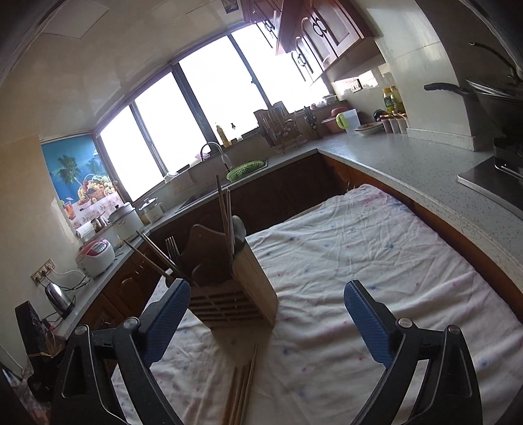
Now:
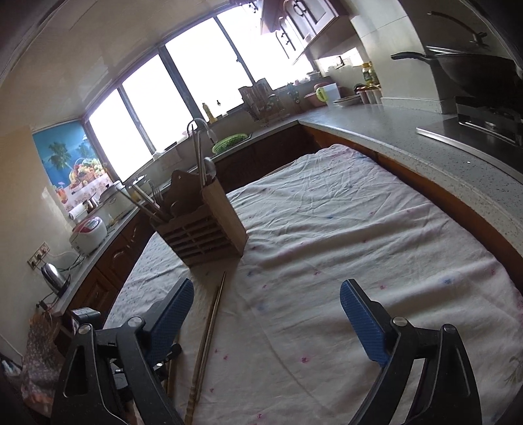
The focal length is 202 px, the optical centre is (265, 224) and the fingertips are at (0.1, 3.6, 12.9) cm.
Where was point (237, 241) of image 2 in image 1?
[269, 312]
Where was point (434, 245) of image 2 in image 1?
[476, 324]
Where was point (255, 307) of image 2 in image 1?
[295, 392]
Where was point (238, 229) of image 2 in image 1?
[269, 297]
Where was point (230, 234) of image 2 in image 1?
[262, 306]
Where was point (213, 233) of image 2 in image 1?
[242, 306]
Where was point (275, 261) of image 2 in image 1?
[314, 341]
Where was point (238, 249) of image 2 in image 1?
[270, 320]
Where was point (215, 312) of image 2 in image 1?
[248, 391]
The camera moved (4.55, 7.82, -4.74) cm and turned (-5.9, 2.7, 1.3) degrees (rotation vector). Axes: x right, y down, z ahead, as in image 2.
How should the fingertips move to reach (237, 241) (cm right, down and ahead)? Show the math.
Same point in image 1: (269, 312)
Lens distortion: too large to triangulate
Estimated depth ≈ 36.3 cm
Right of the camera = (x − centre x) × depth ÷ focal length = (237 − 265) × 36.3 ÷ 202 = -5.0 cm
Down from the camera = (y − centre y) × depth ÷ focal length = (241 − 224) × 36.3 ÷ 202 = 3.1 cm
Offset = (right, down, depth) − fingertips = (-5.0, 3.1, 36.3) − (0.1, 3.6, 12.9) = (-5.1, -0.5, 23.4) cm
Between the fingers? no
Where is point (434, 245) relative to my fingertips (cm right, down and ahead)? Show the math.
Same point in image 1: (476, 324)
Lens distortion: too large to triangulate
Estimated depth ≈ 18.8 cm
Right of the camera ≈ 21.5 cm
Down from the camera ≈ 2.7 cm
Offset = (right, down, depth) − fingertips = (21.5, 2.7, 18.8) − (0.1, 3.6, 12.9) = (21.4, -0.9, 5.9) cm
Between the fingers? no
